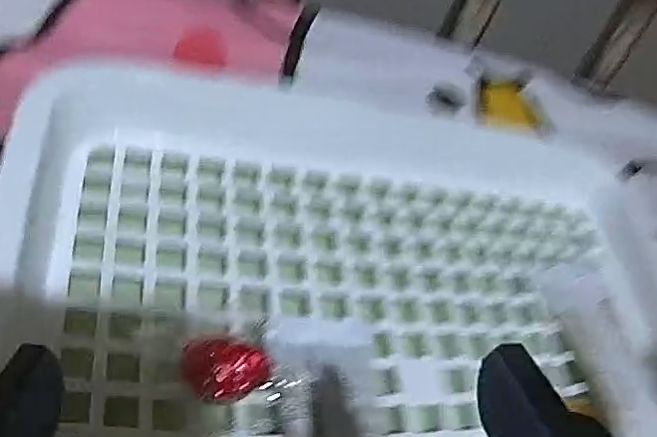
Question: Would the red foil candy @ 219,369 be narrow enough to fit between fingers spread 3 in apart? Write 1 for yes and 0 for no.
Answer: 1

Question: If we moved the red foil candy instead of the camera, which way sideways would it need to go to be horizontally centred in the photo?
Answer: right

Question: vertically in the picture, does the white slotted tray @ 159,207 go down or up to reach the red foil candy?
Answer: down

